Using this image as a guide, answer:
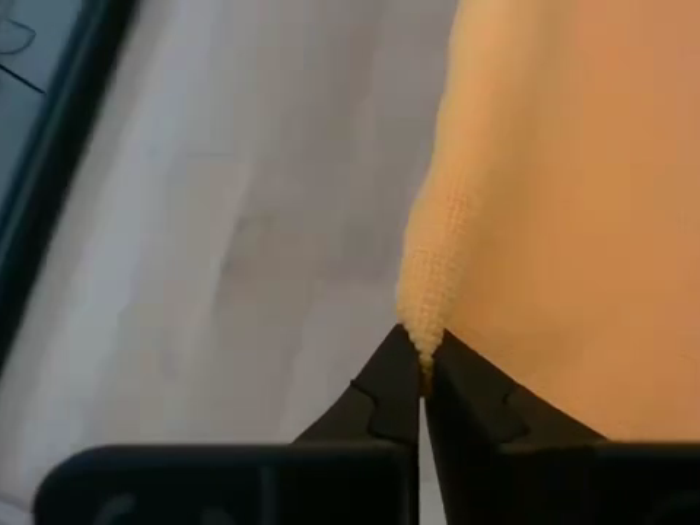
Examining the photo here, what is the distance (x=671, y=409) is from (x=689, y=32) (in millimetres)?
137

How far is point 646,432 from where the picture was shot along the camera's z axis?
0.466 feet

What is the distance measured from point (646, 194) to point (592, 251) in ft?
0.09

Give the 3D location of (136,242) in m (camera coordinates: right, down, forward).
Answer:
(-0.105, -0.010, 0.239)

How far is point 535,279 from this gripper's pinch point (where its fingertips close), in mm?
74

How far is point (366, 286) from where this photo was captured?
0.19 metres

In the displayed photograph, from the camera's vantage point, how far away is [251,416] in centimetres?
19.3

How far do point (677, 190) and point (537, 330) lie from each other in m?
0.07

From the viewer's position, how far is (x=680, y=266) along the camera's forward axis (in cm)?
15.0

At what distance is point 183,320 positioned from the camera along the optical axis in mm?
217

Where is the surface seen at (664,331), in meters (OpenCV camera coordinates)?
(0.103, 0.023, 0.147)

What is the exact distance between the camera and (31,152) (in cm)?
25.9

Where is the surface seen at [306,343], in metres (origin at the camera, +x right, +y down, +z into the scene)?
(-0.017, 0.033, 0.193)

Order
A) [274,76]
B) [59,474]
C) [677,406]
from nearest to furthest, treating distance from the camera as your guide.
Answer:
[59,474]
[677,406]
[274,76]

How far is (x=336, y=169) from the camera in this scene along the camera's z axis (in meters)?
0.21

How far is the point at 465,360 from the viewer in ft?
0.28

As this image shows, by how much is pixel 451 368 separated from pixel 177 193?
196 millimetres

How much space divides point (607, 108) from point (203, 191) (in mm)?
179

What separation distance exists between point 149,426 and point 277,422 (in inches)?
2.47

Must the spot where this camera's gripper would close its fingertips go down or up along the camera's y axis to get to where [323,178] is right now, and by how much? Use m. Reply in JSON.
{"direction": "up", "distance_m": 0.057}

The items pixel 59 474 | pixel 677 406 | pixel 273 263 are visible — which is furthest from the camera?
pixel 273 263

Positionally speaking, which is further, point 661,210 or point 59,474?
point 661,210

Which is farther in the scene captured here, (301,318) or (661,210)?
(301,318)

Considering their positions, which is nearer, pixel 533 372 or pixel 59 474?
pixel 59 474

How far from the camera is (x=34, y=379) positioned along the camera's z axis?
0.24 metres

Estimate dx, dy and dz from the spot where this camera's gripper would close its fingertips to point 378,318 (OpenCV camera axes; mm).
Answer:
(-5, 2, 76)

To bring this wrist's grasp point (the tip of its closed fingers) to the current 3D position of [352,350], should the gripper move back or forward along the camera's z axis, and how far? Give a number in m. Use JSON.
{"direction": "forward", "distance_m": 0.077}
